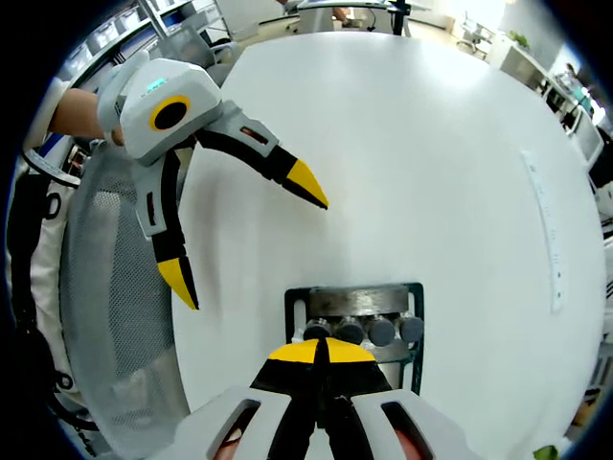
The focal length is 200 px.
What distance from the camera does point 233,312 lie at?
0.20m

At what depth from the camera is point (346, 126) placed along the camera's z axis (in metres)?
0.24

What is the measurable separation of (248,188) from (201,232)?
0.08 metres

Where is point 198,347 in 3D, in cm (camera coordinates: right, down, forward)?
(-14.3, 12.6, 19.5)

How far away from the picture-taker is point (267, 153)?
15.0 cm

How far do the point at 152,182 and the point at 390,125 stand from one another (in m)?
0.28

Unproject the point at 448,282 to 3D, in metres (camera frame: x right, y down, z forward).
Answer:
(0.143, 0.041, 0.185)

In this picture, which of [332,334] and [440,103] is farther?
[440,103]

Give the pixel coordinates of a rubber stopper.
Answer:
[381,330]

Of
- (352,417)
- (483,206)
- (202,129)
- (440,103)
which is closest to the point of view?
(352,417)

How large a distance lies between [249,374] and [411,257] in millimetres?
217

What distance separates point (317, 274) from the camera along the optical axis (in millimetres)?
201

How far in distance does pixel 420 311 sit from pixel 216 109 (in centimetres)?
25.2

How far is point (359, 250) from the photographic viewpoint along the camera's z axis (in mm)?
202

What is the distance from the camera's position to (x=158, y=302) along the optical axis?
216 mm

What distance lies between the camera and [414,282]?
0.622ft

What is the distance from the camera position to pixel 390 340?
122 millimetres

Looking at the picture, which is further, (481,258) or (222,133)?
(481,258)
